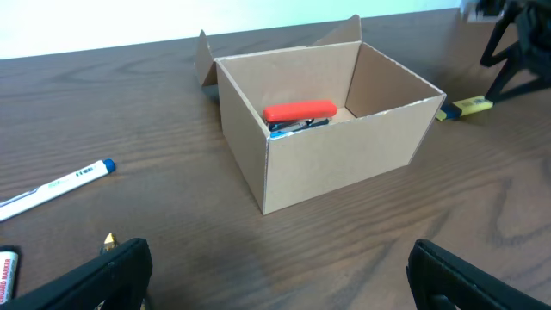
which direction in depth does the marker at (45,193) travel to get to the yellow highlighter at (461,108): farther from the camera or closer to it?
=> farther
Need to move the gripper away from the marker at (45,193) — which way sideways should it go?
=> right
If the goal is alignment with the yellow highlighter at (461,108), is the correct sideways move for the gripper right or left?
=> right
Which way along the image's horizontal axis does the cardboard box at (301,164) need to go to meet the marker at (45,193)? Reply with left or right.
=> left
